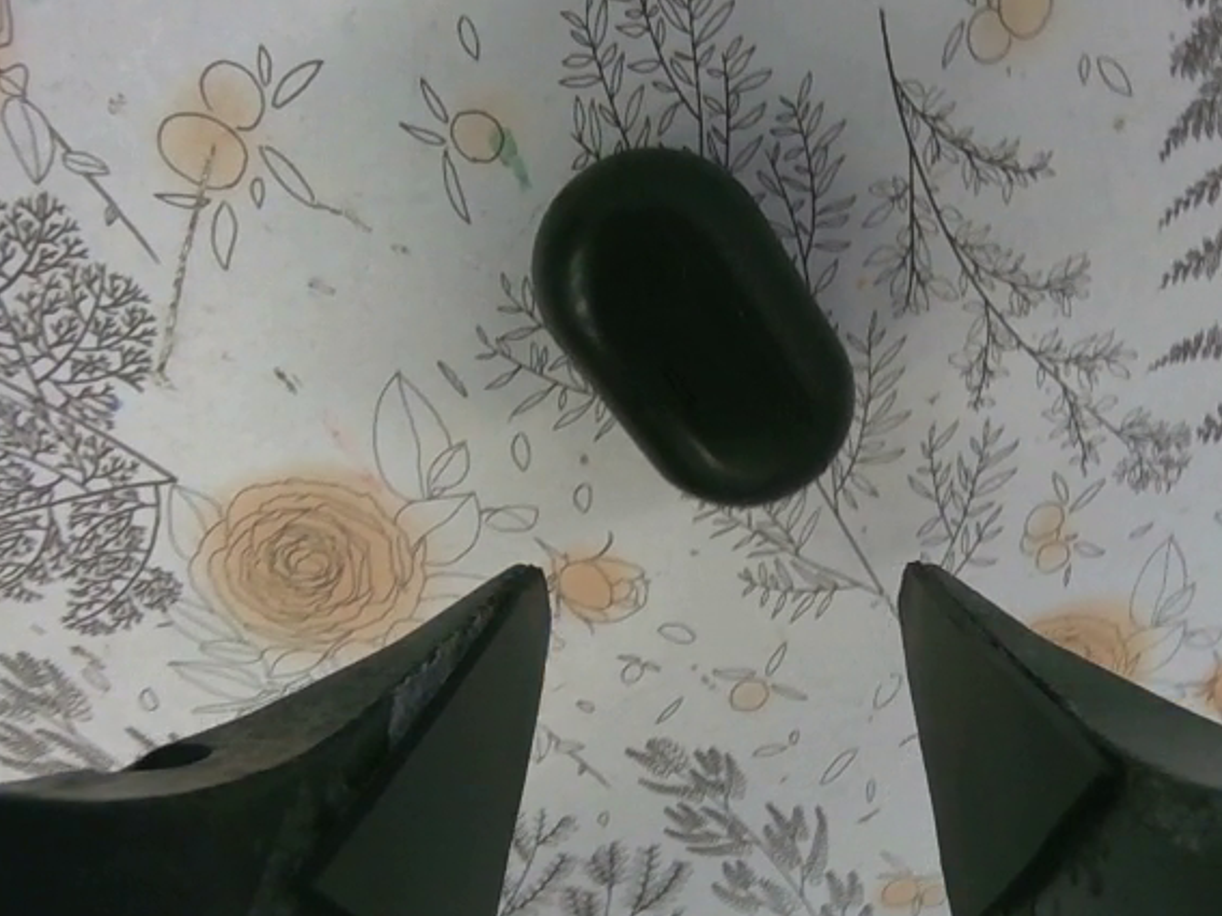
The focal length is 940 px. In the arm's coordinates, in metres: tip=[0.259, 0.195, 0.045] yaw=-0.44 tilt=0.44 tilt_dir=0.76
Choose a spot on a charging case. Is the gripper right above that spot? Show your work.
Charging case: at (692, 322)
Spot straight below the gripper: (702, 517)
Gap right in the image ≈ -0.002 m
Gap up in the image ≈ 0.038 m
Image right, in the arm's axes = (cos(yaw), sin(yaw)) = (cos(-0.44), sin(-0.44)) = (0.905, -0.426)
Image up, in the arm's axes = (-sin(yaw), cos(yaw)) = (0.426, 0.905)
Move = gap right × image right + gap up × image up = -0.002 × (0.905, -0.426) + 0.038 × (0.426, 0.905) = (0.014, 0.035) m
Target = tip + move = (0.259, 0.195) + (0.014, 0.035) = (0.273, 0.230) m
Distance to move = √(0.014² + 0.035²) = 0.038 m
Lined up (within 0.02 m)? 0.038 ≥ 0.02, so no
